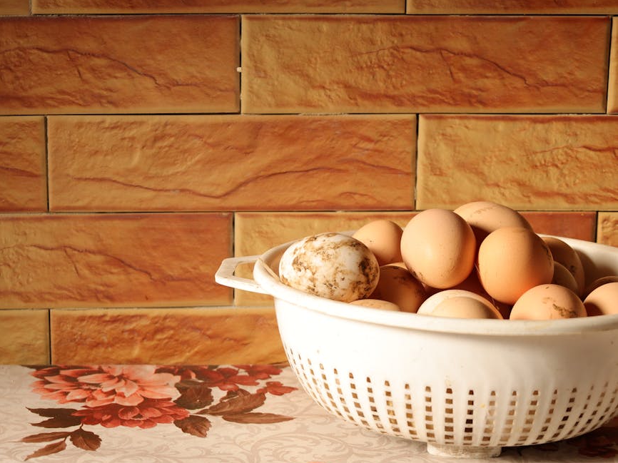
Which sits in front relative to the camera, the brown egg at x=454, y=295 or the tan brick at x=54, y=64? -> The brown egg, it seems.
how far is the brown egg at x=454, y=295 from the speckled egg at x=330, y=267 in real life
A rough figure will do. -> Roughly 0.07 m.
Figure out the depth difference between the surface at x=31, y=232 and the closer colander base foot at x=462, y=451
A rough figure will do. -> Roughly 0.16 m.
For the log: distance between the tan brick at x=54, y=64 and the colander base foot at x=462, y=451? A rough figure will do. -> 0.38 m or so.
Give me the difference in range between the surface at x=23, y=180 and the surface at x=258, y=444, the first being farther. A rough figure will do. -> Around 0.13 m deeper.
